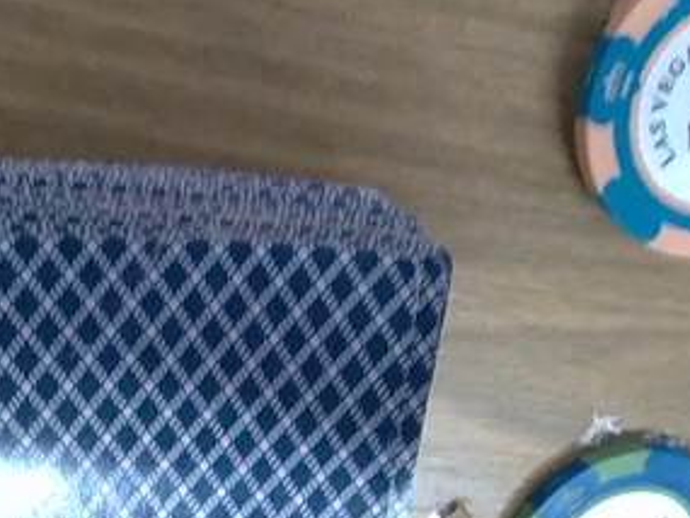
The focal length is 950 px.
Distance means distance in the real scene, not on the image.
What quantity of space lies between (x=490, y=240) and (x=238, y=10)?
1.82 inches

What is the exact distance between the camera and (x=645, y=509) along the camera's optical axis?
15.1cm

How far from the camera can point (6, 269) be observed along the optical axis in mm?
88

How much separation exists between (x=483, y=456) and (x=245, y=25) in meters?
0.071

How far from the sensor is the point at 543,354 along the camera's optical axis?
140 mm

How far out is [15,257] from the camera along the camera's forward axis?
0.088m

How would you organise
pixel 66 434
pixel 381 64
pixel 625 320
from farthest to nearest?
pixel 625 320, pixel 381 64, pixel 66 434

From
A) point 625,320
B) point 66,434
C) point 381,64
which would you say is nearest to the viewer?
point 66,434

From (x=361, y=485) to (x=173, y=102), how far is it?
0.164 feet

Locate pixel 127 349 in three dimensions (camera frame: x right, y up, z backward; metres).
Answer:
(-0.022, -0.009, -0.094)

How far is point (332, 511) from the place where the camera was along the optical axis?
105 mm

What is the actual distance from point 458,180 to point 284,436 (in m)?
0.045

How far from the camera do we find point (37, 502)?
3.78 inches

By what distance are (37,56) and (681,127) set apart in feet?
0.269

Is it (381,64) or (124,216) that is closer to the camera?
(124,216)

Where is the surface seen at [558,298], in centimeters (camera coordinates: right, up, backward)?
(2.9, -0.6, -13.8)

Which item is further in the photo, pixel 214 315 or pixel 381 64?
pixel 381 64

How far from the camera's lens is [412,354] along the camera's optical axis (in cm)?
10.2

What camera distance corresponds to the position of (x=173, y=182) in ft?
0.358

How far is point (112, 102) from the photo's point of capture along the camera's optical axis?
111 mm

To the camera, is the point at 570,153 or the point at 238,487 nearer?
the point at 238,487

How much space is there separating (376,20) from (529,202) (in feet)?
0.108

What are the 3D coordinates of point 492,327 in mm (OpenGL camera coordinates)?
(20, -10, -136)
